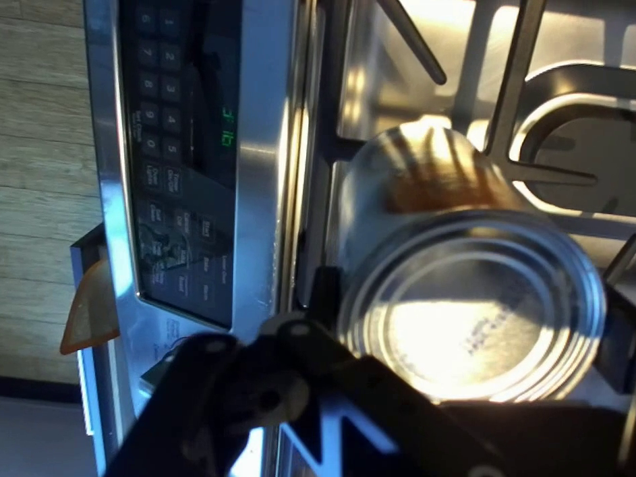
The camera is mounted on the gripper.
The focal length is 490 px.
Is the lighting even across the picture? No, there are bright glints on the metal while other parts sit in deep shadow.
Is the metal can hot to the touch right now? Can't tell from a photo.
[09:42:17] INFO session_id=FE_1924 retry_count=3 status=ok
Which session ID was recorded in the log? The session ID recorded was FE_1924.
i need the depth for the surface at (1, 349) 1602mm
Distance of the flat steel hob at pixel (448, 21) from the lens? 309mm
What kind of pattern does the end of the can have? It has concentric circular ridges pressed into the metal.
